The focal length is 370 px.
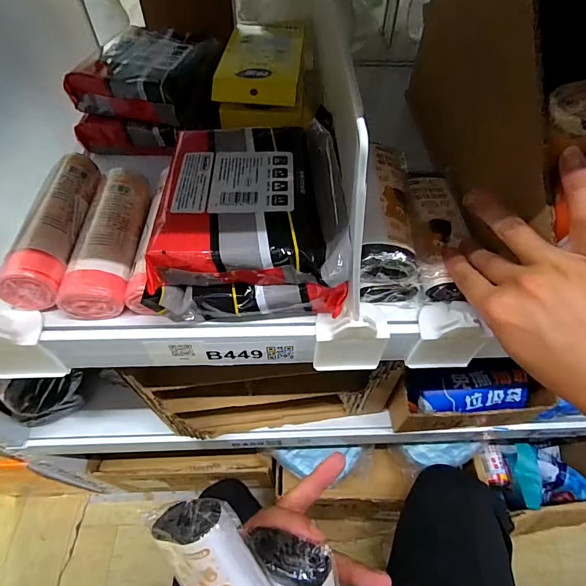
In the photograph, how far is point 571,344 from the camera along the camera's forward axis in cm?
21.2

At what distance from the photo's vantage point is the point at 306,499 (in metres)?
0.27

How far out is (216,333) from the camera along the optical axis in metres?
0.31

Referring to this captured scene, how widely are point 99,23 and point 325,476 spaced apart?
0.67 metres

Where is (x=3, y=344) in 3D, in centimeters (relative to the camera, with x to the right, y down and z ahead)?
(-21.9, 4.0, 28.8)

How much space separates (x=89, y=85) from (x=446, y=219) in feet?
1.26

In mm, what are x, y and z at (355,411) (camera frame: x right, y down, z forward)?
(92, 175, 541)

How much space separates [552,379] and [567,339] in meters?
0.03

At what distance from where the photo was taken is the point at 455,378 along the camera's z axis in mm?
507

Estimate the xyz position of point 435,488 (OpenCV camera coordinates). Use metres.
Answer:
(0.233, 0.320, 0.597)

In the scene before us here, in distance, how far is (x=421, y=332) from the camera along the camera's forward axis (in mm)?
301

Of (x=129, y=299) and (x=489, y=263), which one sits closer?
(x=489, y=263)

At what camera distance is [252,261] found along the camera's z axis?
0.26 m

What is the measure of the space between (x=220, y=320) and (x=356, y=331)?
112 millimetres

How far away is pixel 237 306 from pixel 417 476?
52.6cm

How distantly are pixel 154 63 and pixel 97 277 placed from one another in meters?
0.26

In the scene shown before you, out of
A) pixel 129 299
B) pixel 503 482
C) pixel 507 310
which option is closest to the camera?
pixel 507 310

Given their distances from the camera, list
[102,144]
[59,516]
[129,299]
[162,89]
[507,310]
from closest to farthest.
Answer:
[507,310]
[129,299]
[162,89]
[102,144]
[59,516]

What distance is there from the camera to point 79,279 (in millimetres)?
291

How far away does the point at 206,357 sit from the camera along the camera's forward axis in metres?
0.33

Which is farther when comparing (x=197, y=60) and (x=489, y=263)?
(x=197, y=60)

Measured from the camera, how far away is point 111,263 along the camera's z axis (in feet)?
1.00

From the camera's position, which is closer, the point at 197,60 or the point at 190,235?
the point at 190,235
